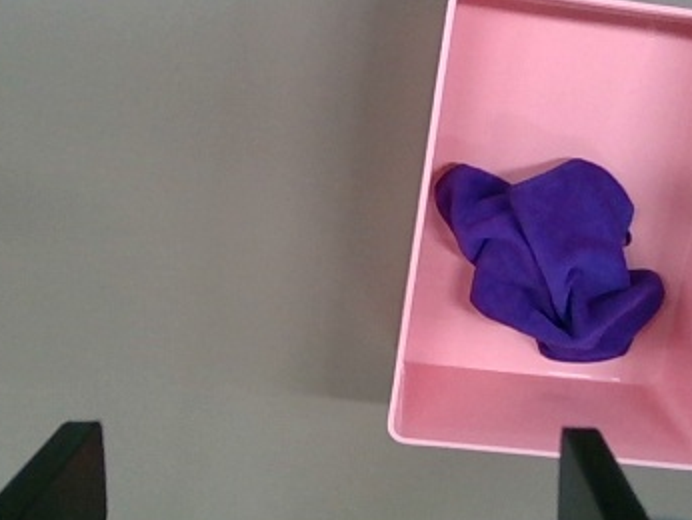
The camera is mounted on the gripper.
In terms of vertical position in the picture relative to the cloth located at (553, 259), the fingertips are further down.
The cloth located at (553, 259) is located 42.1 centimetres from the end effector's fingertips.
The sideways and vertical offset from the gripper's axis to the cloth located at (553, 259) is 13.3 centimetres right and 5.8 centimetres down.
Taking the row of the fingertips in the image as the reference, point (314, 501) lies below it.
